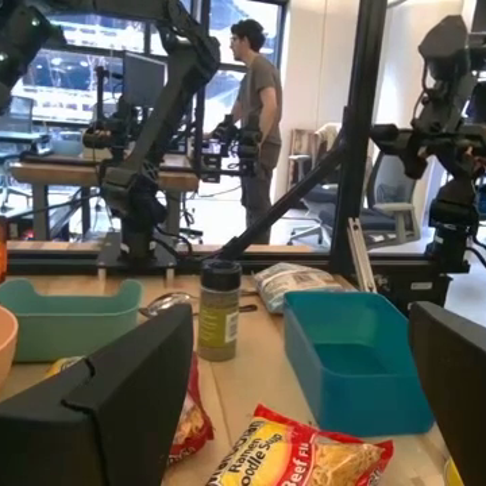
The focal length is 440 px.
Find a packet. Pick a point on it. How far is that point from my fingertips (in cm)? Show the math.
Where the fingertips would meet: pixel (309, 324), depth ~ 11.0 cm
Packet: pixel (285, 454), depth ~ 29.8 cm
Ahead = object depth - fingertip depth = 29.8 - 11.0 = 18.8 cm
Right of the fingertips ~ 0.1 cm
Down from the fingertips ~ 12.2 cm
Distance = sqrt(ahead**2 + right**2 + down**2) = sqrt(18.8**2 + 0.1**2 + 12.2**2) = 22.4 cm
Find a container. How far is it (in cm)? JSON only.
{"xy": [344, 328], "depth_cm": 54.2}
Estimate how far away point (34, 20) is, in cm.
51.8
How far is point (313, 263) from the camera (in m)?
0.81
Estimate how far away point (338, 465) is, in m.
0.29
